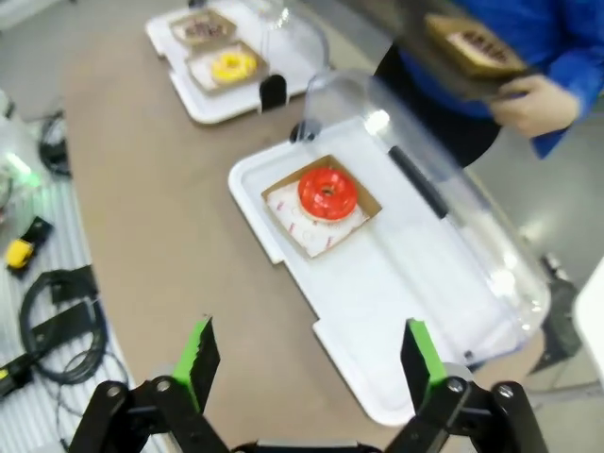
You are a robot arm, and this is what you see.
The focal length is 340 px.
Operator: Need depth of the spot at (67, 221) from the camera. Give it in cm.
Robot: About 64.6 centimeters
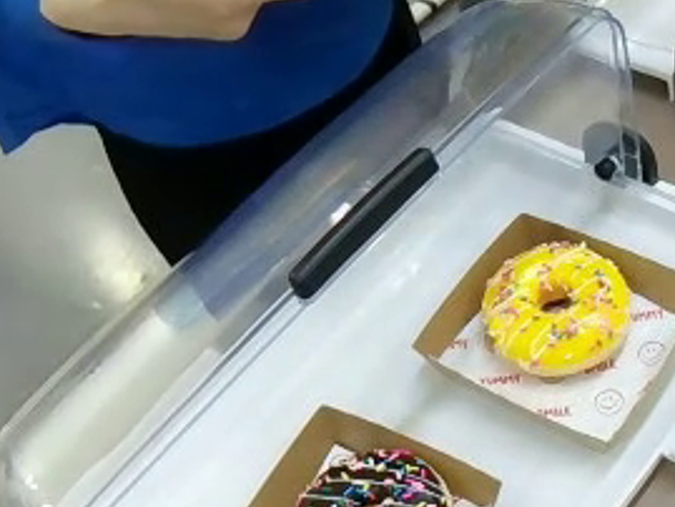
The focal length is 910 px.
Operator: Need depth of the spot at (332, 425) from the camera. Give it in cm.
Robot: About 54.5 centimeters
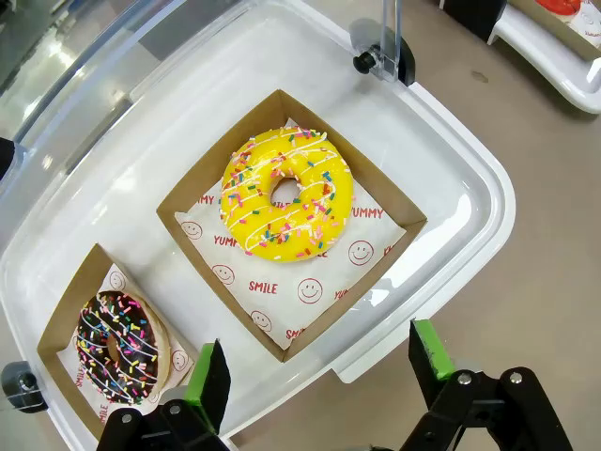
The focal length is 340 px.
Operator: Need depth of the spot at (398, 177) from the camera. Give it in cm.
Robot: About 23.8 centimeters
